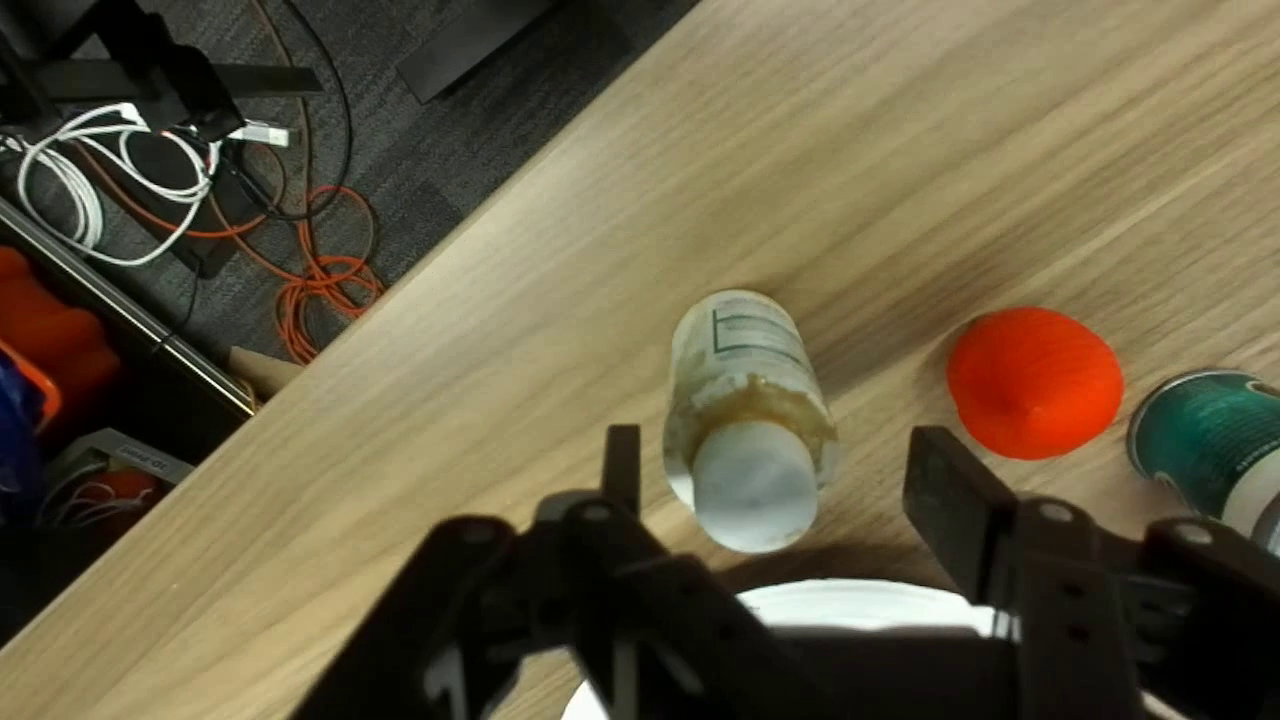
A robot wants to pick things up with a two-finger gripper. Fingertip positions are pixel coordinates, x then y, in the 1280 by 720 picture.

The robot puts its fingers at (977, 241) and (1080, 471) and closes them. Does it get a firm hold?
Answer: Yes

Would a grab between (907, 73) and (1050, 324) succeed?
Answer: No

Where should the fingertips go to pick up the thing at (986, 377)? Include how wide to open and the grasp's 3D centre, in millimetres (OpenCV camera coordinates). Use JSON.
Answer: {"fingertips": [[932, 435], [1110, 291]], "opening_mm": 64, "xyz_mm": [112, 1, 220]}

